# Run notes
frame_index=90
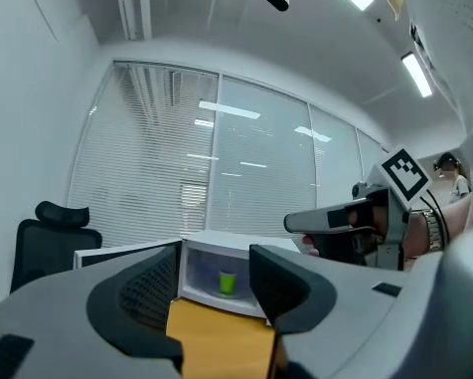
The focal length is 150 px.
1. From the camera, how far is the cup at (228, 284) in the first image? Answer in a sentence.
The cup at (228, 284) in the first image sits 56.7cm from the camera.
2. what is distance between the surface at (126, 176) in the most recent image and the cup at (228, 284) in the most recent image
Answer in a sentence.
The cup at (228, 284) in the most recent image lies at a distance from the surface at (126, 176) in the most recent image of about 100.2cm.
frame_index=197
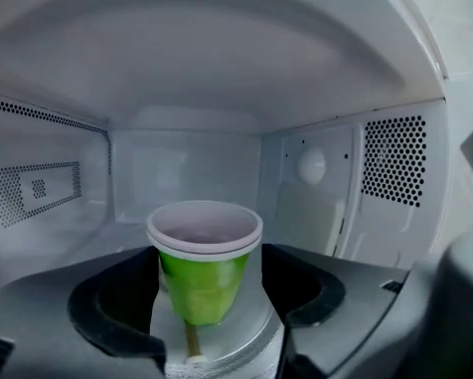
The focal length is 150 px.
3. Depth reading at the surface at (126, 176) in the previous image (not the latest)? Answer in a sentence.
Measured from the camera, the surface at (126, 176) in the previous image (not the latest) is 93.9cm away.
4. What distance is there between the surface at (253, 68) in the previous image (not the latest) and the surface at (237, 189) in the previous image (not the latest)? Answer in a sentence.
The Euclidean distance from the surface at (253, 68) in the previous image (not the latest) to the surface at (237, 189) in the previous image (not the latest) measures 144.8cm.
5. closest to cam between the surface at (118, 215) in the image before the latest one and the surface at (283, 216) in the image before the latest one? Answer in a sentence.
Checking the surface at (118, 215) in the image before the latest one against the surface at (283, 216) in the image before the latest one, the one with less depth is the surface at (118, 215) in the image before the latest one.
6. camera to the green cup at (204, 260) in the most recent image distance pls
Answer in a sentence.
The depth at the green cup at (204, 260) in the most recent image is 6.8cm.
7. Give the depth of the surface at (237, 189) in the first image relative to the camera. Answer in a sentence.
The distance from the camera to the surface at (237, 189) in the first image is 124.9cm.
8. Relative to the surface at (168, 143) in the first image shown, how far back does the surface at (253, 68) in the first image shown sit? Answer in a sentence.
With the surface at (168, 143) in the first image shown set to zero depth, the surface at (253, 68) in the first image shown sits at 39.6cm.
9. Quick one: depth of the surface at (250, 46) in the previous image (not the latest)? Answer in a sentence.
Seen from the camera, the surface at (250, 46) in the previous image (not the latest) lies at a depth of 150.4cm.
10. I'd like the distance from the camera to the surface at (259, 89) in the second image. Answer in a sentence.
The picture puts the surface at (259, 89) in the second image at a depth of 13.9cm.
